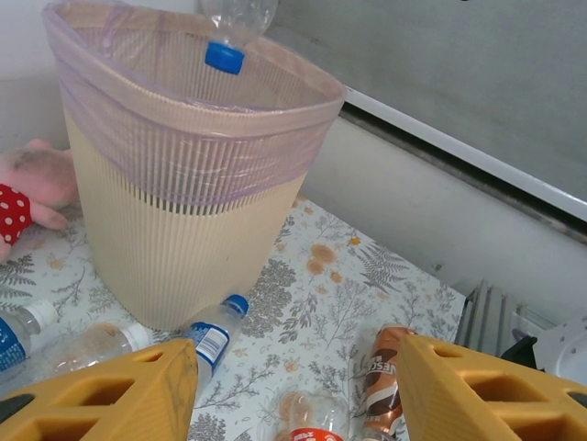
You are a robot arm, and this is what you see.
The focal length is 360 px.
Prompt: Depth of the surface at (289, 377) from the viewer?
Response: 44.0 cm

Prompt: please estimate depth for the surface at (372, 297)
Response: 59.1 cm

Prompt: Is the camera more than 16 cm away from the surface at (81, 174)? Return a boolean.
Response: True

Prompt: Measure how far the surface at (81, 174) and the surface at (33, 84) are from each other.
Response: 34.5 cm

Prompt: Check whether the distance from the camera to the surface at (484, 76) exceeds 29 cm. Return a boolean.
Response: True

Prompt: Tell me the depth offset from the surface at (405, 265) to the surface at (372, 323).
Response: -13.6 cm

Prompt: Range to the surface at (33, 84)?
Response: 57.5 cm

